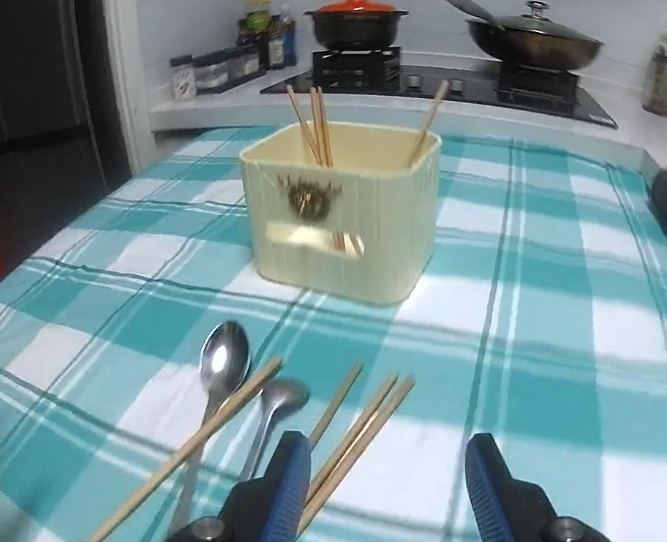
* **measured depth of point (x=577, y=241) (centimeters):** 46.9
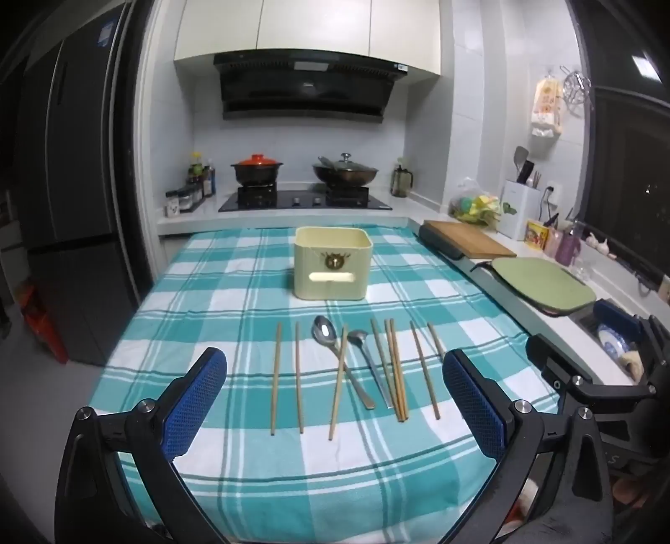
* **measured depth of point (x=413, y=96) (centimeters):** 119.8
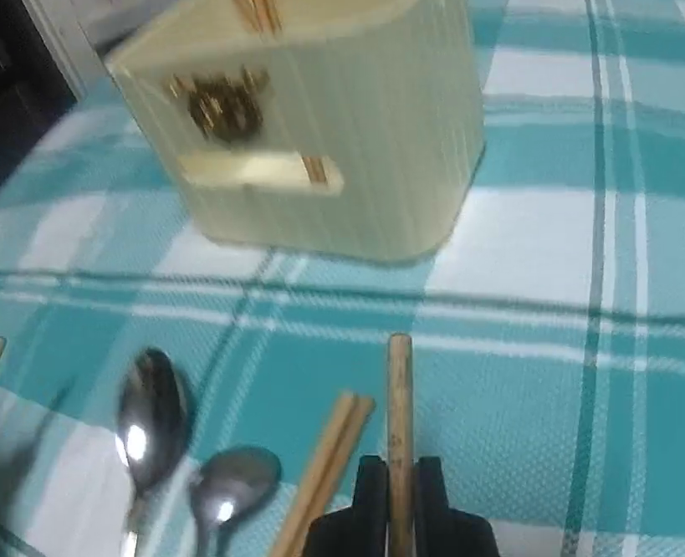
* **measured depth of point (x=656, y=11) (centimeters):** 38.0
